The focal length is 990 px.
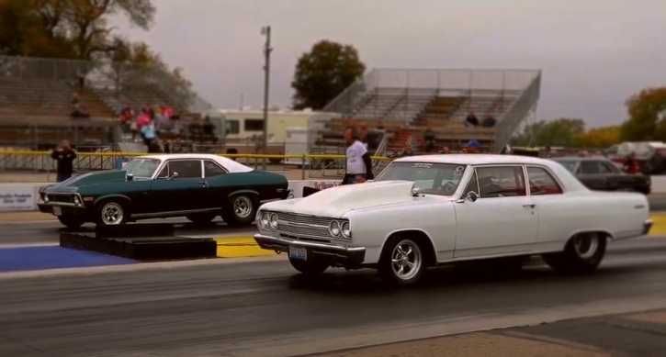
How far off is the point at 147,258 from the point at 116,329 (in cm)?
444

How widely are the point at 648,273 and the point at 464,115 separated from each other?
34995mm

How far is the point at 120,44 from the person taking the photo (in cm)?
6519

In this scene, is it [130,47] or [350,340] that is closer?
[350,340]

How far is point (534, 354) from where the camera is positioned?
7707mm

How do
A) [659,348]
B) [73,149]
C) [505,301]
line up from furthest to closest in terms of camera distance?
[73,149]
[505,301]
[659,348]

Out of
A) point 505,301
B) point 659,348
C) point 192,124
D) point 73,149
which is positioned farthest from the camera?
point 192,124

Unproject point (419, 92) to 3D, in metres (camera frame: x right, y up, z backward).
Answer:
(4.40, 4.40, -50.62)

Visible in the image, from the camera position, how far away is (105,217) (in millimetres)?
17453

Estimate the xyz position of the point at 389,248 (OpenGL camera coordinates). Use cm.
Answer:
(60, -75, -1064)

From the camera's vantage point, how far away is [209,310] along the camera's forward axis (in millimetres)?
9445

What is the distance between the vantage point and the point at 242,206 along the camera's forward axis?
750 inches

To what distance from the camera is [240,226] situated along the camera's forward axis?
18.9 meters

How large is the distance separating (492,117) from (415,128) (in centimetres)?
327

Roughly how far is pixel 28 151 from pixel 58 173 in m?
2.28

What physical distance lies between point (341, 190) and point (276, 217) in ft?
2.55

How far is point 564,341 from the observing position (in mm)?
8297

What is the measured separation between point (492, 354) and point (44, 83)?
41072 millimetres

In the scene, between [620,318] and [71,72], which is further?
[71,72]

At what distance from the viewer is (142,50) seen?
6988 cm

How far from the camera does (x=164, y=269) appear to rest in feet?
39.8

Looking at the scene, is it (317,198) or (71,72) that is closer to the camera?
(317,198)

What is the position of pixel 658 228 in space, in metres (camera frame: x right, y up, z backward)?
(6.52, -0.99, -19.89)
